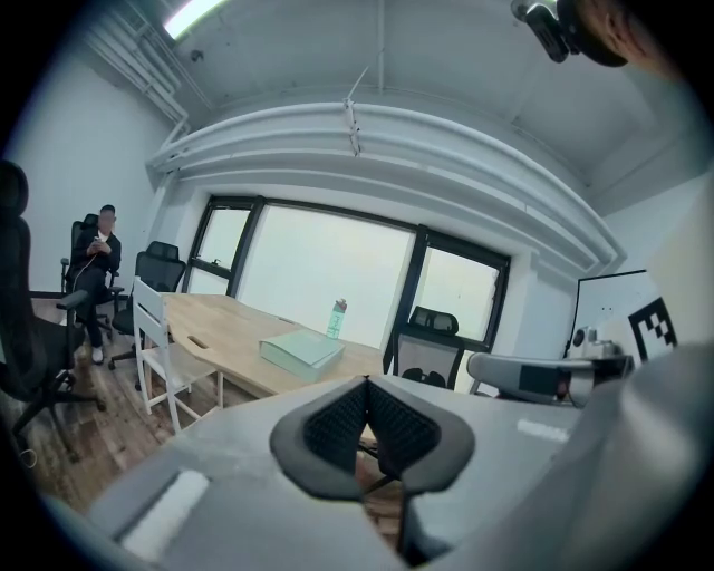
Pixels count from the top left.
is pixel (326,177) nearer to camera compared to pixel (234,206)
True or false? True
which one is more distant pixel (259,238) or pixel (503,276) Pixel (259,238)
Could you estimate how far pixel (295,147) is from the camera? 3.3 ft
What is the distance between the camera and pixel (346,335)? 4.7 ft
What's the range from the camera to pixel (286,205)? 5.1 ft
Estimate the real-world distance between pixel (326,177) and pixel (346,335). 4.4 ft
